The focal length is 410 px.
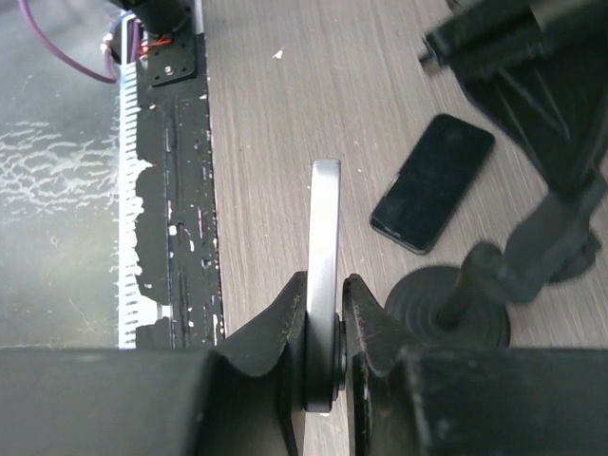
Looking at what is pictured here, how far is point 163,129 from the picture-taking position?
21.36 inches

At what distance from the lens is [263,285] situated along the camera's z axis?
44.7cm

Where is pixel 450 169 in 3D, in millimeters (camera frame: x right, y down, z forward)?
(151, -60, 413)

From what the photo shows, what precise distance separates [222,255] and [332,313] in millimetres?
380

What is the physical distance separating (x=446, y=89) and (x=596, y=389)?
467mm

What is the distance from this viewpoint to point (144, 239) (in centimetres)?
50.3

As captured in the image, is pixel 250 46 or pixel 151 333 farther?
pixel 250 46

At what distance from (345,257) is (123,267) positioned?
0.877 ft

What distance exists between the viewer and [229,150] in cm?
50.8

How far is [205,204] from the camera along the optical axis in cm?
49.6

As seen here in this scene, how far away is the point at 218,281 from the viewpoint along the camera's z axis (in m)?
0.464

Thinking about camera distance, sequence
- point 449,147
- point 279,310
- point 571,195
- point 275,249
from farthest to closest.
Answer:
point 275,249 → point 449,147 → point 571,195 → point 279,310

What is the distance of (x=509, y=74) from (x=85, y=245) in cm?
51.6

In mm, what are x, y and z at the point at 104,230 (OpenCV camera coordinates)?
(-247, 3, 525)

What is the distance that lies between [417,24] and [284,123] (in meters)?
0.197

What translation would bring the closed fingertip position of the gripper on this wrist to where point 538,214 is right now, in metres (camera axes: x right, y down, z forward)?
(0.109, -0.027, 0.047)

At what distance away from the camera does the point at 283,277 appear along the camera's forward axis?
1.451 feet

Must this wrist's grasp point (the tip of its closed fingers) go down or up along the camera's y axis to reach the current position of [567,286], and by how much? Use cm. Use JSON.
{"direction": "down", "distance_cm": 3.4}

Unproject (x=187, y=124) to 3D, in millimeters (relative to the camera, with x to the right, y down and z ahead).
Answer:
(-147, -131, 536)

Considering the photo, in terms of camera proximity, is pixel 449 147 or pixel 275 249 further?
pixel 275 249

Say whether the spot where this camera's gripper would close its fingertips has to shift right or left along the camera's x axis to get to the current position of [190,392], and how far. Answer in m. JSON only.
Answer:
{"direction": "left", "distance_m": 0.018}

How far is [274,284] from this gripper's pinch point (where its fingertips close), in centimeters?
30.0

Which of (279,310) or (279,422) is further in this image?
(279,310)

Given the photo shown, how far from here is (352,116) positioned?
472 mm

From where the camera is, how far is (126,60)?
1.963ft

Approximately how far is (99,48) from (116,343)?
1.403 ft

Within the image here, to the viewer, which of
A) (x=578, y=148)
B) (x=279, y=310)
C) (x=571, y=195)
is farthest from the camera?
(x=571, y=195)
